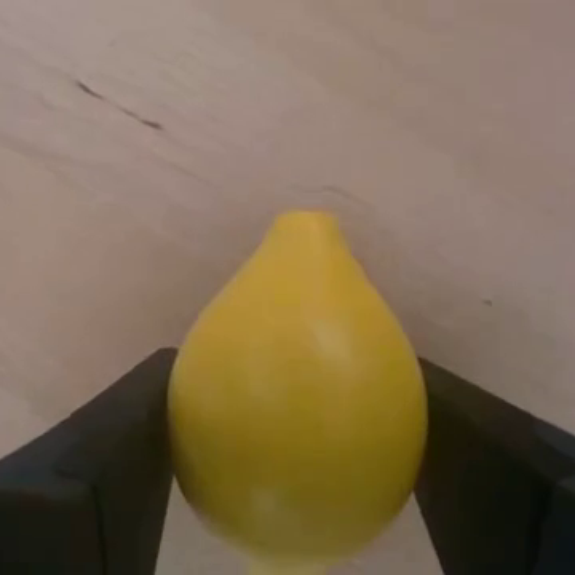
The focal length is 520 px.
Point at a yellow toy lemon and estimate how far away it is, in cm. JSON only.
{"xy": [297, 393], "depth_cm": 7.1}
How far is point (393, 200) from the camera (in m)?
0.11
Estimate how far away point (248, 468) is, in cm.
7.1
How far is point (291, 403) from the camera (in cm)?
7.1
